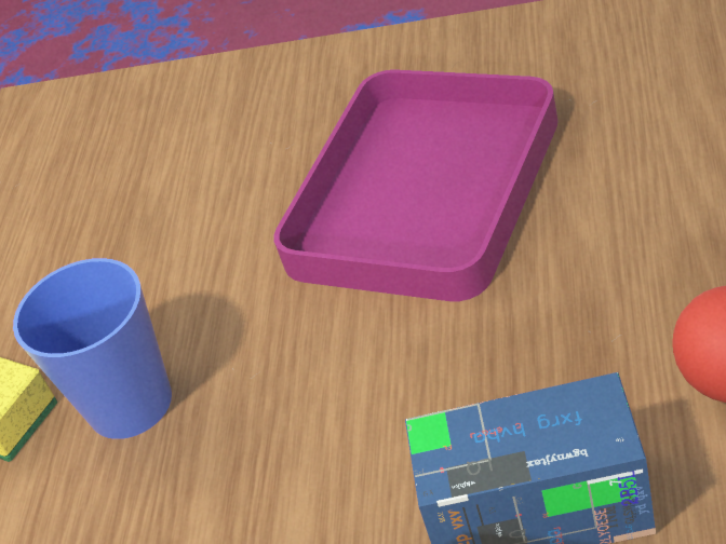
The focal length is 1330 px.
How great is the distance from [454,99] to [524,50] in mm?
85

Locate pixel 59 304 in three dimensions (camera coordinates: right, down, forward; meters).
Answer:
(-0.210, 0.023, 0.915)

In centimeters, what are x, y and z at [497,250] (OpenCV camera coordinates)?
(9.7, -1.5, 95.5)

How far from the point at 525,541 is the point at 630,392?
0.456 ft

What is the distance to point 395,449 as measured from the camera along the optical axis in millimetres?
864

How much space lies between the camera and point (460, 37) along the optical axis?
117.0 cm

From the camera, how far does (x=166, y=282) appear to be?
3.379 feet

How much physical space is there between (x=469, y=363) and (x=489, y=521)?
0.169m

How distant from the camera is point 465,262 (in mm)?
966

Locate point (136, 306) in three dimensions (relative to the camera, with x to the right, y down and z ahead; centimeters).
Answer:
(-14.8, 2.2, 86.2)

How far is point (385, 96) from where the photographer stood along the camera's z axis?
1.122m

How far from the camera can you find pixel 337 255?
100.3 centimetres

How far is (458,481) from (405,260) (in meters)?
0.272

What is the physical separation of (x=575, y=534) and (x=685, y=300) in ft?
0.680

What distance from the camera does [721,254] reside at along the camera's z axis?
0.920 meters

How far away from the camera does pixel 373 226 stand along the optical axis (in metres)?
1.017

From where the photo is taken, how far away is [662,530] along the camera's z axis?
0.778 m
